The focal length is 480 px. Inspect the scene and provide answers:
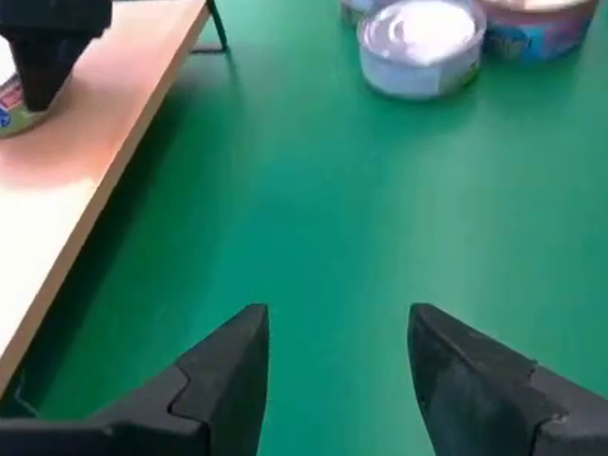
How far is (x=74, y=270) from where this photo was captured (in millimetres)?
293

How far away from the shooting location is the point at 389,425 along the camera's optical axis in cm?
20.9

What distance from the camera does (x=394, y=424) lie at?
0.209 metres

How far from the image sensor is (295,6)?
432 millimetres

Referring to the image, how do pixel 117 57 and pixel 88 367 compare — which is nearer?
pixel 88 367

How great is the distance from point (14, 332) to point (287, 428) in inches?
5.35

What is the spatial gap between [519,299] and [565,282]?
2.5 cm

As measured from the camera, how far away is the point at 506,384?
0.220ft

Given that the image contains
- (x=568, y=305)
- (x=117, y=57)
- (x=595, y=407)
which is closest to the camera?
(x=595, y=407)

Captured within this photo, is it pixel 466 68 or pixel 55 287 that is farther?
pixel 466 68

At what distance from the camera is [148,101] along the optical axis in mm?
310

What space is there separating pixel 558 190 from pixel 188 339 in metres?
0.220

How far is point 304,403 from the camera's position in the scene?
0.726ft

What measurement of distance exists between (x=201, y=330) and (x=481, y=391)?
20.2cm

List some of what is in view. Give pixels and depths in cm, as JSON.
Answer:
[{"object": "green mat", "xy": [534, 196], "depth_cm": 26.9}]

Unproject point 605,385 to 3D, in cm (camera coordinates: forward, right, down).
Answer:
(20.4, 13.1, 6.8)

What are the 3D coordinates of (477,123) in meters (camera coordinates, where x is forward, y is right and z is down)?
(0.309, 0.111, -0.067)

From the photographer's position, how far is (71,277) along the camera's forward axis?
0.290 meters
